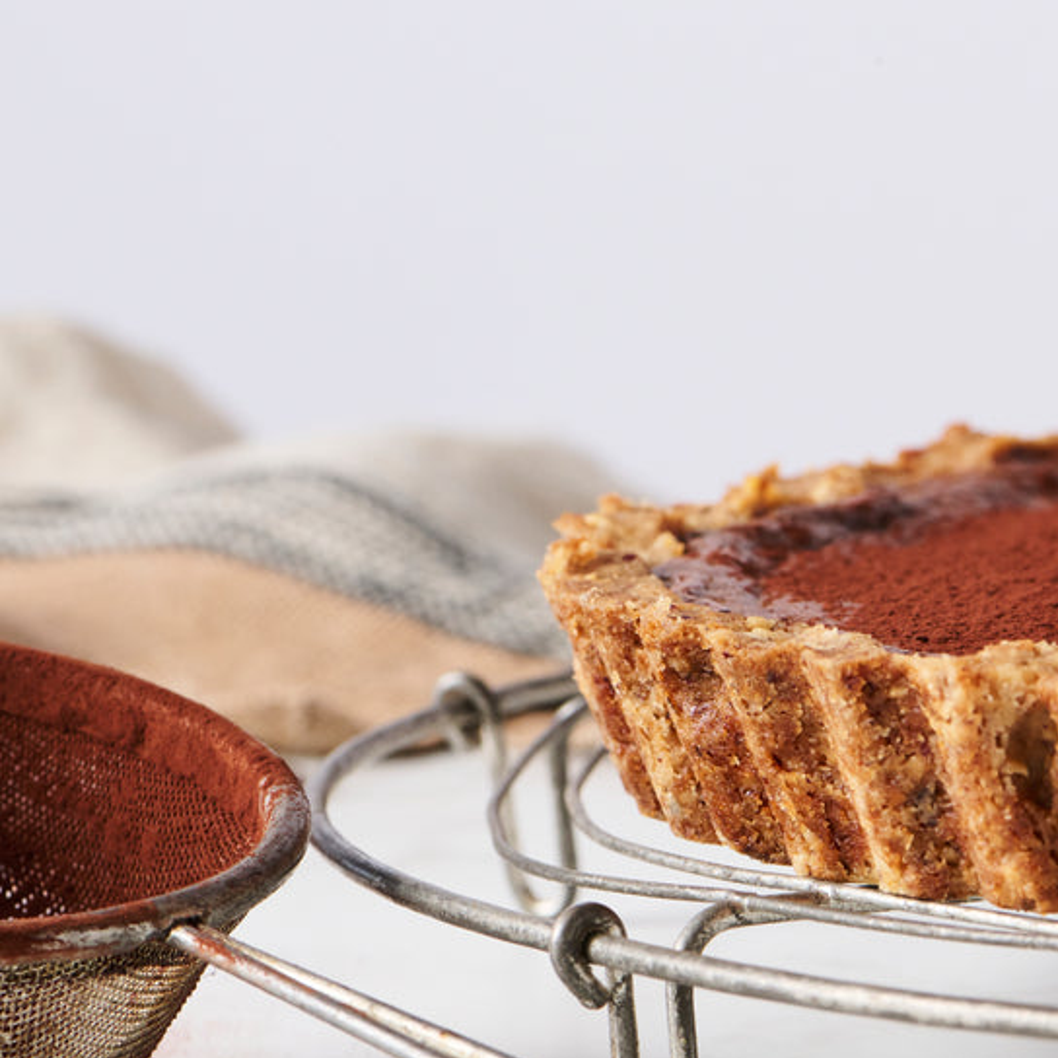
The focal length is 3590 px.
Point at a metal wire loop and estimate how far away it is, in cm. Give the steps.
Location: (578, 955)
Opposite edges: (582, 903), (592, 1010)
Apparent size = sqrt((592 - 582)^2 + (1010 - 903)^2) = 107 px
True size: about 1.2 cm
Depth = focal length * true size / apparent size = 3590 * 1.2 / 107 = 40.3 cm
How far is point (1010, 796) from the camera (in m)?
0.410
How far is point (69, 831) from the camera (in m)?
0.469
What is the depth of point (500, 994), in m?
0.506
